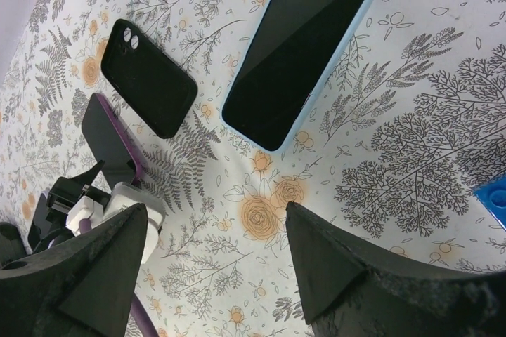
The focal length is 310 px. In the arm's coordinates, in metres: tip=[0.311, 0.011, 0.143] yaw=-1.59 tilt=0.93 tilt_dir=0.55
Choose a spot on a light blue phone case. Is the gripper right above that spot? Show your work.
Light blue phone case: pixel (308, 105)
Going straight down, the gripper lands at: (312, 174)
Error right in the picture ≈ -0.001 m
Error up in the picture ≈ 0.057 m
Picture right, in the arm's axes = (cos(yaw), sin(yaw)) = (cos(-1.59), sin(-1.59)) = (-0.019, -1.000)
Picture up, in the arm's axes = (-sin(yaw), cos(yaw)) = (1.000, -0.019)
Move = error right * picture right + error up * picture up = -0.001 * (-0.019, -1.000) + 0.057 * (1.000, -0.019) = (0.057, 0.000) m
Goal = tip + move = (0.311, 0.011) + (0.057, 0.000) = (0.368, 0.011) m
Distance to move = sqrt(0.057^2 + 0.000^2) = 0.057 m
Lined up (within 0.02 m)? 0.057 >= 0.02, so no
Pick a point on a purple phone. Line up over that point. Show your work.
Purple phone: pixel (103, 131)
Going straight down, the gripper lands at: (312, 174)
Error right in the picture ≈ -0.282 m
Error up in the picture ≈ 0.039 m
Picture right, in the arm's axes = (cos(yaw), sin(yaw)) = (cos(-1.59), sin(-1.59)) = (-0.019, -1.000)
Picture up, in the arm's axes = (-sin(yaw), cos(yaw)) = (1.000, -0.019)
Move = error right * picture right + error up * picture up = -0.282 * (-0.019, -1.000) + 0.039 * (1.000, -0.019) = (0.044, 0.281) m
Goal = tip + move = (0.311, 0.011) + (0.044, 0.281) = (0.355, 0.292) m
Distance to move = sqrt(0.044^2 + 0.281^2) = 0.284 m
Lined up already (within 0.02 m)? 0.284 >= 0.02, so no
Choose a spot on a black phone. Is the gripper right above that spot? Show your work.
Black phone: pixel (304, 24)
Going straight down, the gripper lands at: (312, 174)
Error right in the picture ≈ -0.004 m
Error up in the picture ≈ 0.120 m
Picture right, in the arm's axes = (cos(yaw), sin(yaw)) = (cos(-1.59), sin(-1.59)) = (-0.019, -1.000)
Picture up, in the arm's axes = (-sin(yaw), cos(yaw)) = (1.000, -0.019)
Move = error right * picture right + error up * picture up = -0.004 * (-0.019, -1.000) + 0.120 * (1.000, -0.019) = (0.120, 0.002) m
Goal = tip + move = (0.311, 0.011) + (0.120, 0.002) = (0.431, 0.013) m
Distance to move = sqrt(0.120^2 + 0.002^2) = 0.120 m
Lined up (within 0.02 m)? 0.120 >= 0.02, so no
